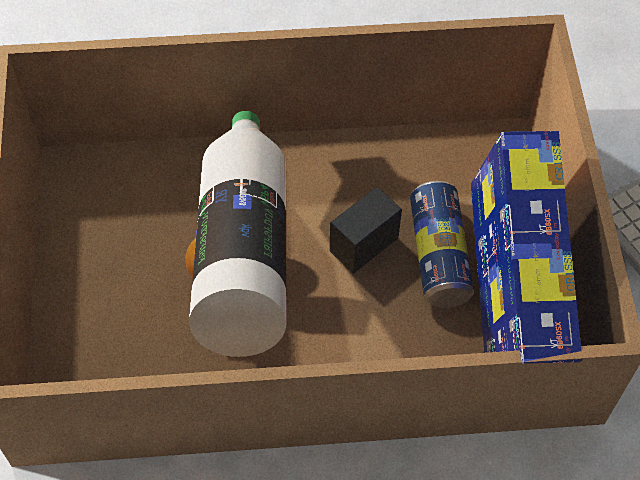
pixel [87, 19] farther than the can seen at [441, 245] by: 0.8 feet
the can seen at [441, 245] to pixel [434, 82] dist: 0.7 feet
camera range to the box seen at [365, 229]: 4.0 feet
